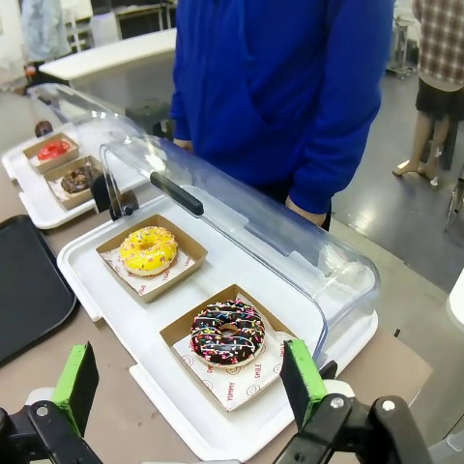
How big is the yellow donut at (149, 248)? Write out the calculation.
Real size ≈ 9.1 cm
Opposite edges: (124, 263), (174, 238)
Size in pixels = √((174 − 124)² + (263 − 238)²) = 56 px
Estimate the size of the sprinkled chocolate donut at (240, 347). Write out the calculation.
Real size ≈ 9.1 cm
Opposite edges: (192, 335), (264, 331)
Size in pixels = √((264 − 192)² + (335 − 331)²) = 72 px
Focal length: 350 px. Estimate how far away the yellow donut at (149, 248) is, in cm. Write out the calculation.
Distance from the camera = focal length × real size / size in pixels = 350 × 9.1 / 56 = 56.9 cm
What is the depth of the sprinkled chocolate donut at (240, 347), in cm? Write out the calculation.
Distance from the camera = focal length × real size / size in pixels = 350 × 9.1 / 72 = 44.2 cm
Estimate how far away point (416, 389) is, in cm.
38.0
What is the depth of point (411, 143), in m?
2.492
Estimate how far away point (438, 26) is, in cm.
133.5
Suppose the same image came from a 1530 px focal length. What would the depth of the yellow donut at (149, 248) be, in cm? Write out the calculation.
Distance from the camera = focal length × real size / size in pixels = 1530 × 9.1 / 56 = 248.6 cm
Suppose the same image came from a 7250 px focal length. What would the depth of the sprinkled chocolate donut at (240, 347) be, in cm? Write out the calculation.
Distance from the camera = focal length × real size / size in pixels = 7250 × 9.1 / 72 = 916.3 cm
